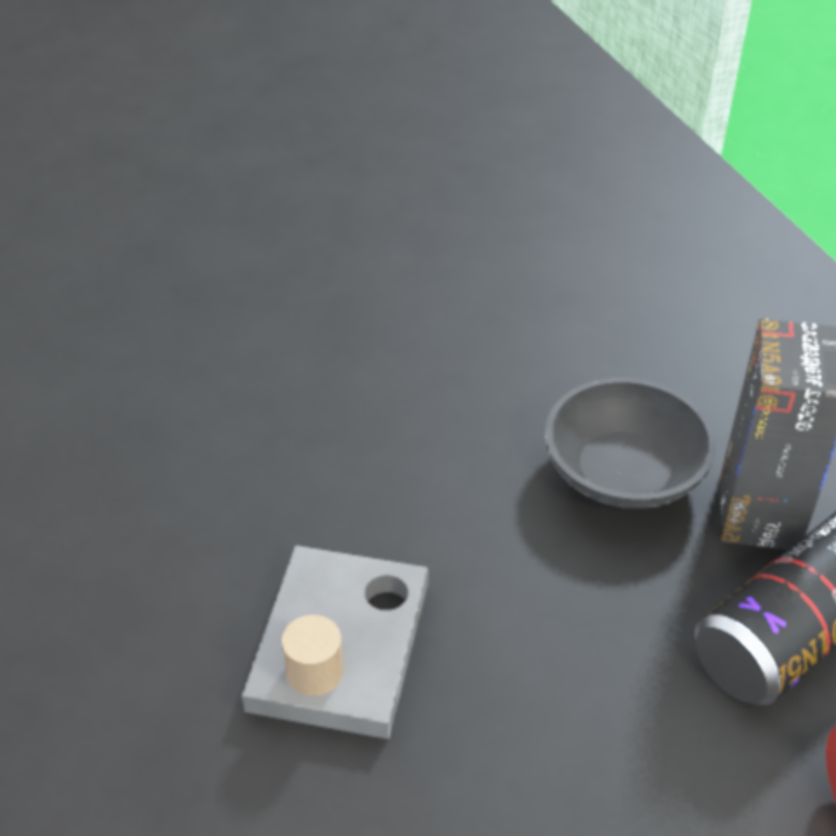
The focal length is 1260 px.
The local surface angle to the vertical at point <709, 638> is 0°.
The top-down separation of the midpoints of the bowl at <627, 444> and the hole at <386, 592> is 17.7cm.
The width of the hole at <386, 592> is 2.4cm.
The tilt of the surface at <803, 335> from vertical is 90°.
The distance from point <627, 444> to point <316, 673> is 26.0cm.
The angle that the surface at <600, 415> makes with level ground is 43°.
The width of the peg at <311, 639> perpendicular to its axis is 2.9cm.
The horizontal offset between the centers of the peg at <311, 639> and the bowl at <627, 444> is 23.7cm.
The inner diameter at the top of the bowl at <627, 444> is 9.2cm.
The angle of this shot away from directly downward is 45°.
